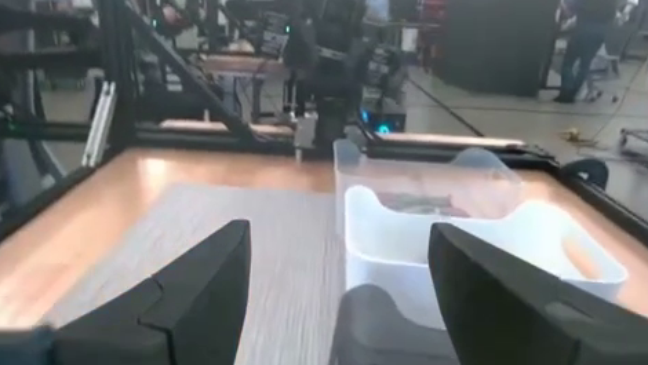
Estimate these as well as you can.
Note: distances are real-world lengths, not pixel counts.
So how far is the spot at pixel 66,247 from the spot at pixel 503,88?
Around 473.5 cm, point to point.
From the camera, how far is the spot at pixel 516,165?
Roughly 80.6 cm.
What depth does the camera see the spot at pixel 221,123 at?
About 82.8 cm from the camera.
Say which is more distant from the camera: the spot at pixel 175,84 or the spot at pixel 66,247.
The spot at pixel 175,84 is further.
